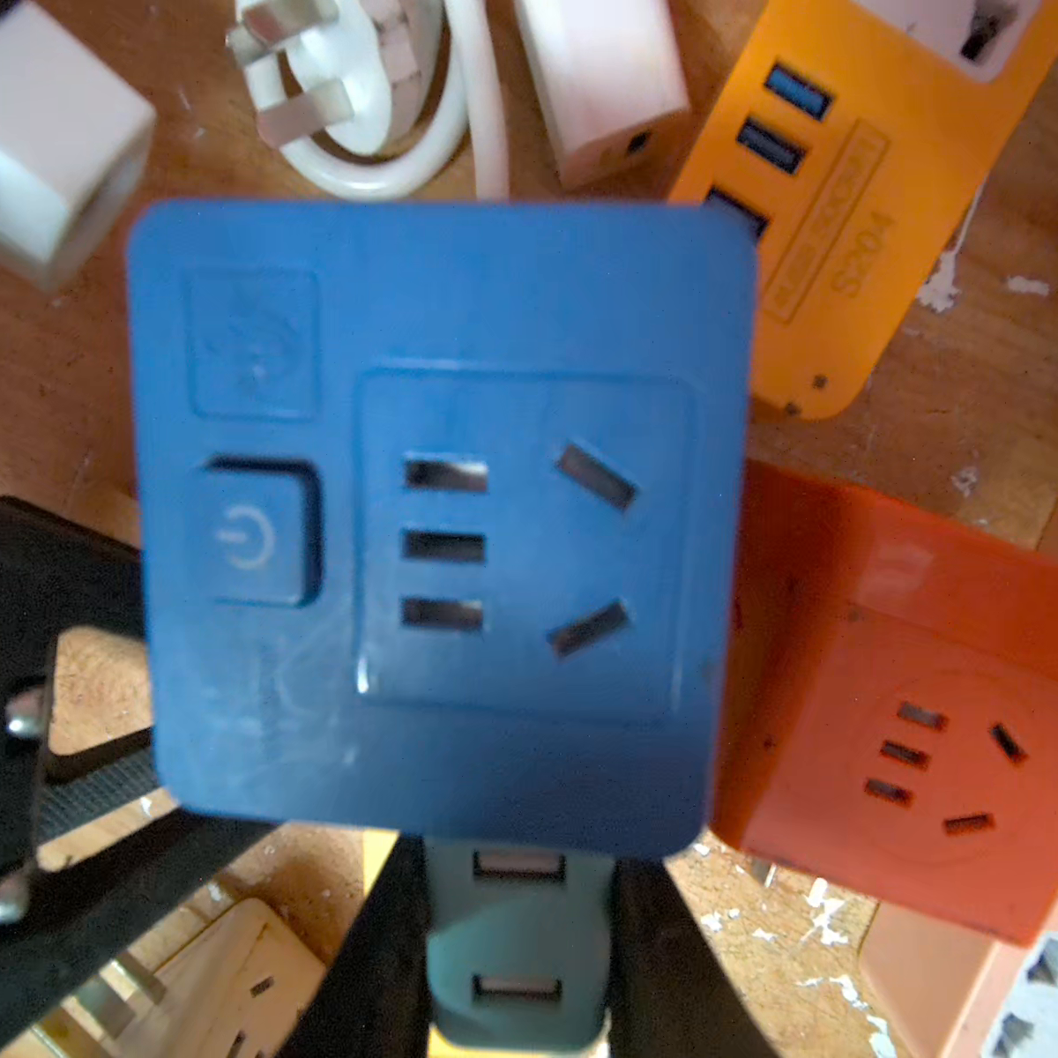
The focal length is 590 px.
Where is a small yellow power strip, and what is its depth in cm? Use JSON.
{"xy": [875, 97], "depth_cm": 10.5}
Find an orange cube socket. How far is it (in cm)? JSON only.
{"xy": [946, 677], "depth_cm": 9.2}
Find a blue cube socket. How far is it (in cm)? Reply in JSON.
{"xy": [441, 398], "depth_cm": 5.5}
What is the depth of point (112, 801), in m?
0.118
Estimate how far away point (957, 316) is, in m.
0.139
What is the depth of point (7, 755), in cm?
7.3
